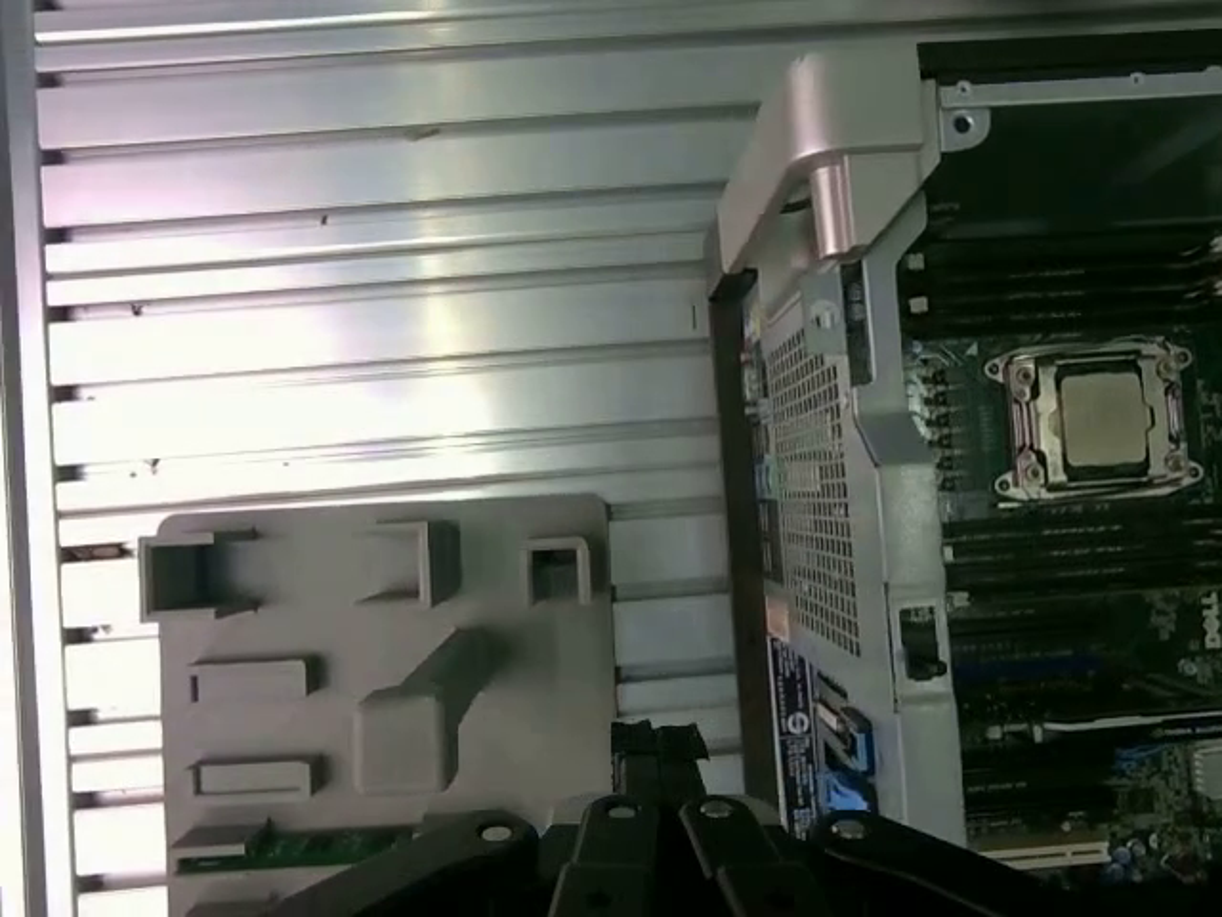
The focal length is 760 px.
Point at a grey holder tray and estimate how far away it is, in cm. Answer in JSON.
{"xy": [325, 621], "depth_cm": 36.1}
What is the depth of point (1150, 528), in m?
0.360
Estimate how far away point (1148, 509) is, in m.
0.360
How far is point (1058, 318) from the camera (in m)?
0.362
